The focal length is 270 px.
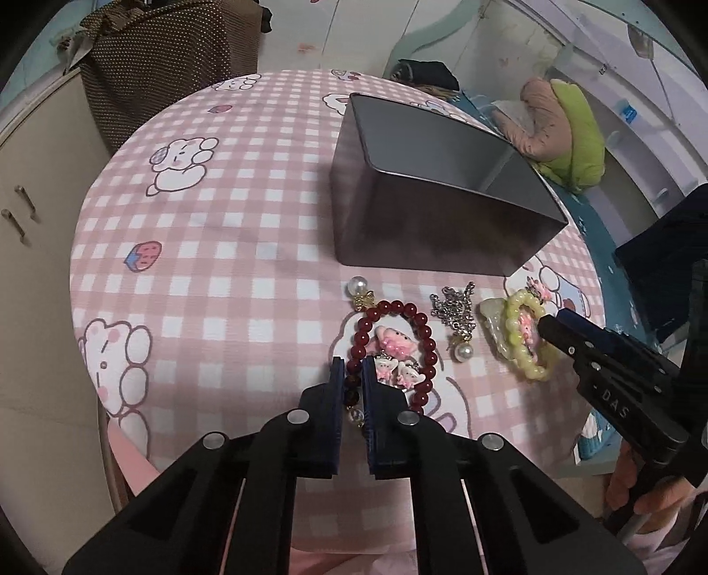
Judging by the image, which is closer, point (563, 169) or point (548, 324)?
point (548, 324)

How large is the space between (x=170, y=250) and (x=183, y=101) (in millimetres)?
253

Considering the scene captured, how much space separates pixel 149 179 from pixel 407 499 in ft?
0.902

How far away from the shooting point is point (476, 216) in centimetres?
12.9

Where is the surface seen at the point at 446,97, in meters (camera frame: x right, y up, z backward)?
(0.500, 1.096, -1.153)

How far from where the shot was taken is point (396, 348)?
13.8 cm

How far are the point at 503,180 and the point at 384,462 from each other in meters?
0.233

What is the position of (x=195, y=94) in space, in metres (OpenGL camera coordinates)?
(-0.207, 0.262, -0.235)

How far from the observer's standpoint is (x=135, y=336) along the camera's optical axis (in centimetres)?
10.9

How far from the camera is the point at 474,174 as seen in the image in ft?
0.699

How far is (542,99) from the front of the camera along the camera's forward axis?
91.6 cm

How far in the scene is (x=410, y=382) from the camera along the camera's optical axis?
13.4cm

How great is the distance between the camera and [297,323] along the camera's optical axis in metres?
0.137

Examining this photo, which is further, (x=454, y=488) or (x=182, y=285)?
(x=182, y=285)

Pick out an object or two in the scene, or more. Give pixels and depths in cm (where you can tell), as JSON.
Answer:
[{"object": "dark red bead bracelet", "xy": [425, 336]}, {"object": "gold bow", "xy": [356, 286], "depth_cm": 15.0}, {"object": "grey open metal box", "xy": [421, 230], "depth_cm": 13.8}, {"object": "pearl", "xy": [454, 310], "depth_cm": 16.4}]

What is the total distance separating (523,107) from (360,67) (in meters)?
0.965

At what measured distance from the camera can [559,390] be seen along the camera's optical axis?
0.513ft

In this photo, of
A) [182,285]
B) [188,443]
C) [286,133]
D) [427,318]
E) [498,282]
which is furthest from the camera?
[286,133]
